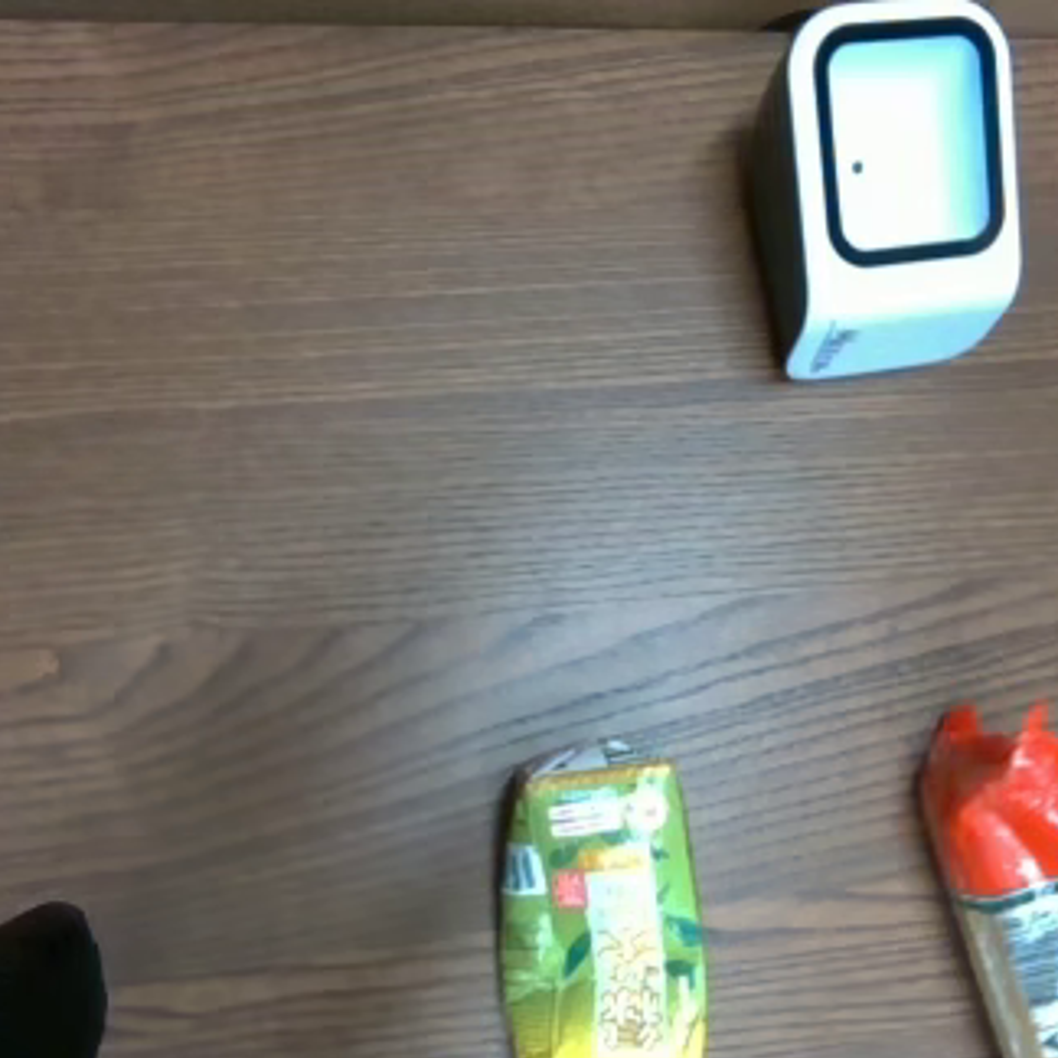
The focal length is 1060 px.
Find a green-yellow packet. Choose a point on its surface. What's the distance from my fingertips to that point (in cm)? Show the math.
Where the fingertips would meet: at (634, 966), depth: about 9.5 cm
Green-yellow packet: at (605, 968), depth: about 37.1 cm
Forward = object depth - fingertip depth = 37.1 - 9.5 = 27.6 cm
Right of the fingertips: about -1.3 cm
Down from the fingertips: about 9.8 cm
Distance = sqrt(forward^2 + right^2 + down^2) = sqrt(27.6^2 + (-1.3)^2 + 9.8^2) = 29.3 cm
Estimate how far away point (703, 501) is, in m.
0.438
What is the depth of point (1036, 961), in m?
0.389
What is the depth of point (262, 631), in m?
0.402
